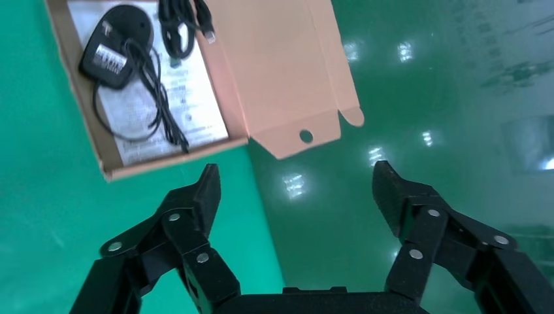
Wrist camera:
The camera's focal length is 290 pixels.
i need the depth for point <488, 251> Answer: approximately 9.3 centimetres
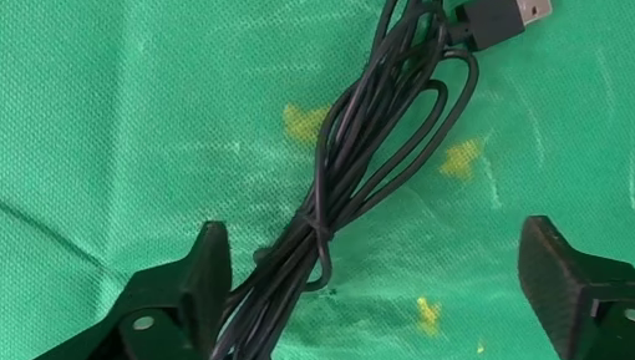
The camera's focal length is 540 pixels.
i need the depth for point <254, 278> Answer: approximately 17.6 centimetres
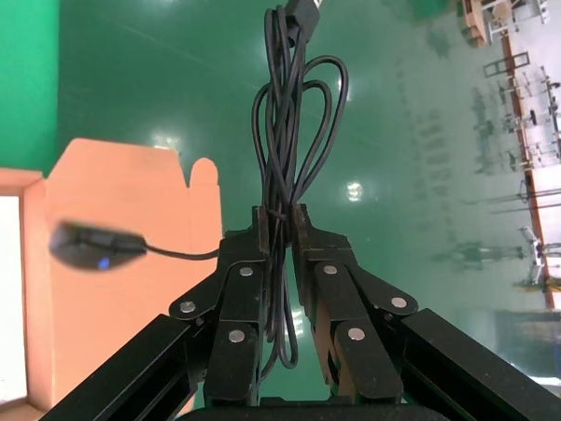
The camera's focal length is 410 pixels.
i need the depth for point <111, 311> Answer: approximately 45.2 centimetres
